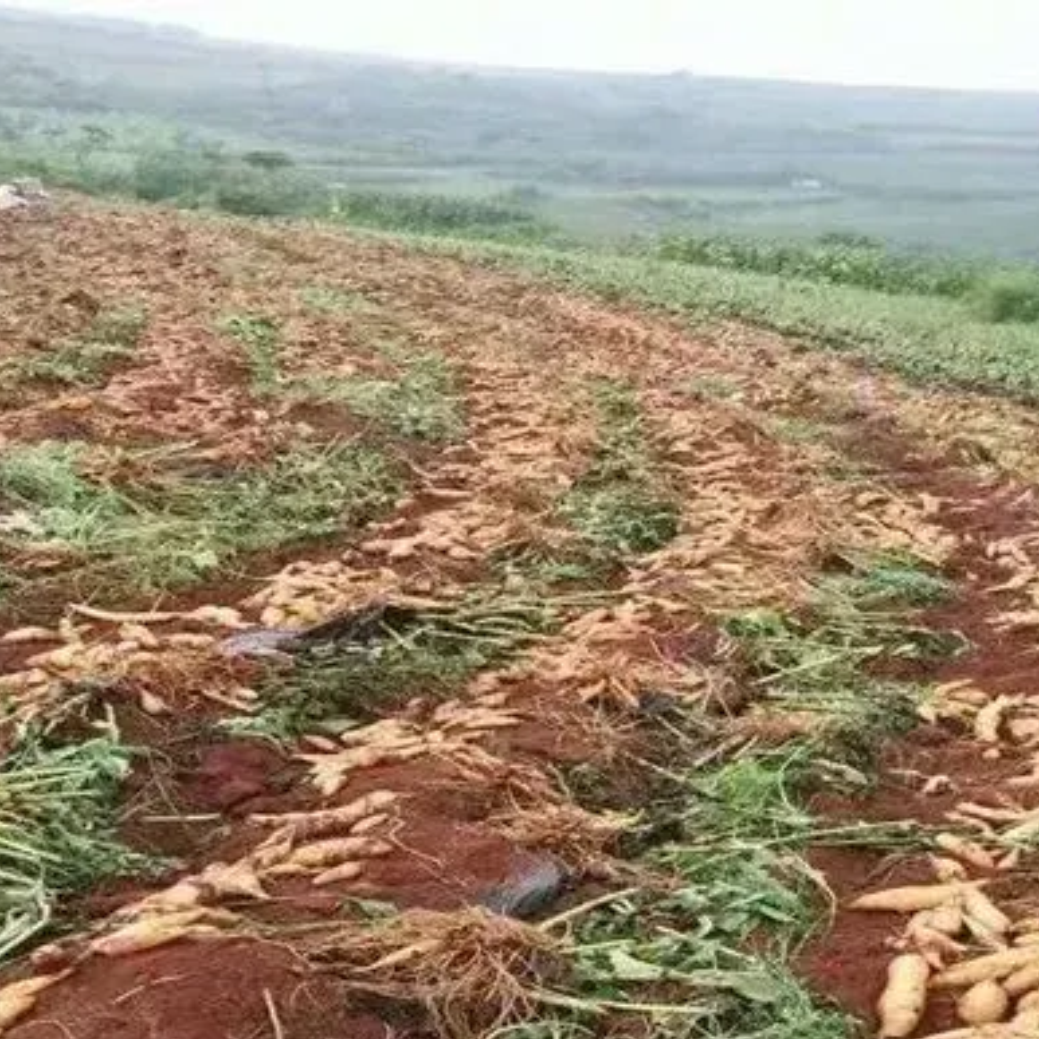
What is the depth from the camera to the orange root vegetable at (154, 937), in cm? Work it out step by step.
Opposite edges: (88, 952), (211, 921)
Real span parallel to the image plane ~ 24.3 cm
Apparent span = sqrt((211 - 88)**2 + (952 - 921)**2) = 127 px
Focal length ~ 1790 px
Depth = focal length * real span / apparent span = 1790 * 24.3 / 127 = 342.5 cm
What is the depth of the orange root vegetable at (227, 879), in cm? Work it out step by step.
Opposite edges: (194, 878), (261, 881)
Real span parallel to the image plane ~ 13.6 cm
Apparent span = sqrt((261 - 194)**2 + (881 - 878)**2) = 67 px
Depth = focal length * real span / apparent span = 1790 * 13.6 / 67 = 363.3 cm
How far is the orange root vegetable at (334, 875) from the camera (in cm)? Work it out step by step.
Opposite edges: (311, 880), (363, 867)
Real span parallel to the image plane ~ 11.3 cm
Apparent span = sqrt((363 - 311)**2 + (880 - 867)**2) = 54 px
Depth = focal length * real span / apparent span = 1790 * 11.3 / 54 = 374.6 cm
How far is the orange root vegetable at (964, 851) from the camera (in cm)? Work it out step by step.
Opposite edges: (938, 834), (995, 869)
Real span parallel to the image plane ~ 15.2 cm
Apparent span = sqrt((995 - 938)**2 + (869 - 834)**2) = 67 px
Depth = focal length * real span / apparent span = 1790 * 15.2 / 67 = 406.1 cm
